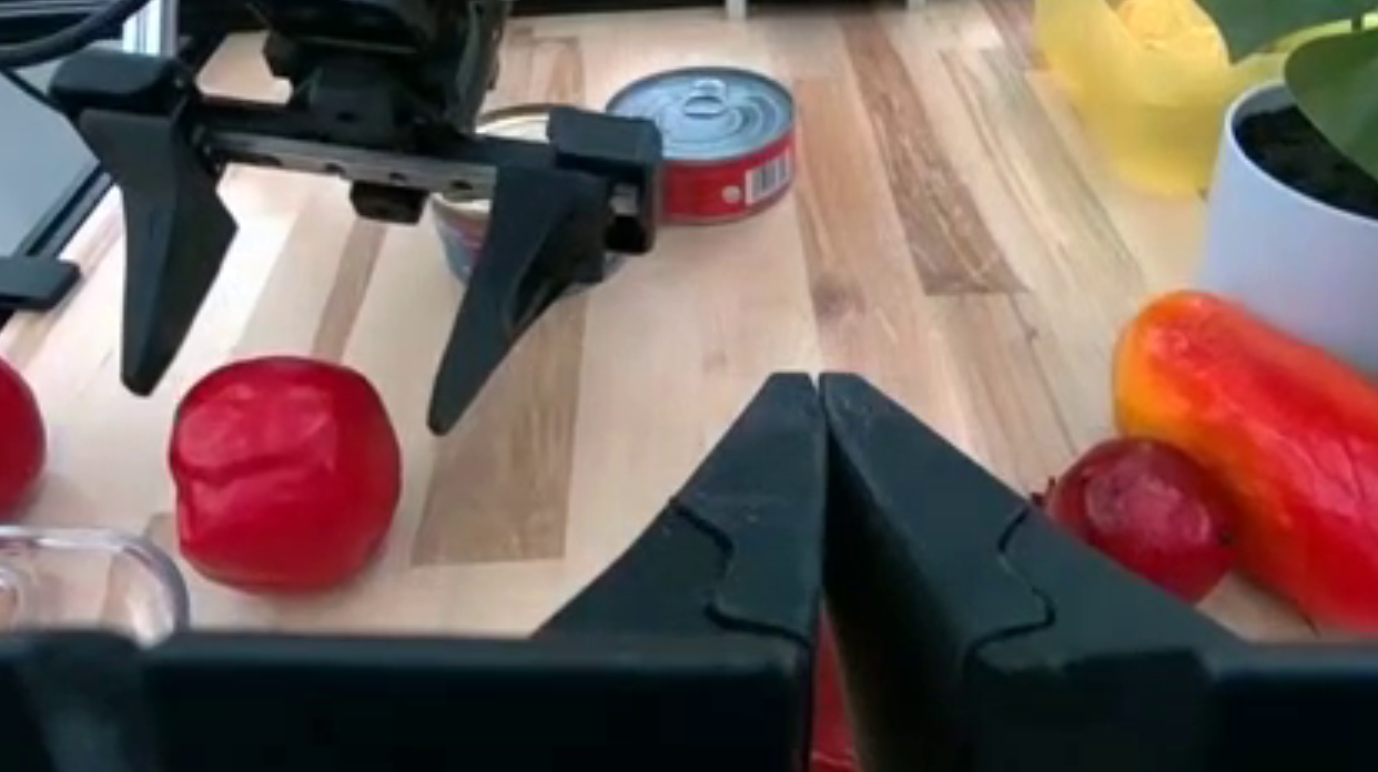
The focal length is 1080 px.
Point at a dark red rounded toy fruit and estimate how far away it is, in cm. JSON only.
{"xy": [287, 454], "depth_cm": 29.0}
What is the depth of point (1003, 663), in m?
0.055
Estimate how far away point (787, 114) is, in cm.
46.8
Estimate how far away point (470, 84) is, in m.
0.339
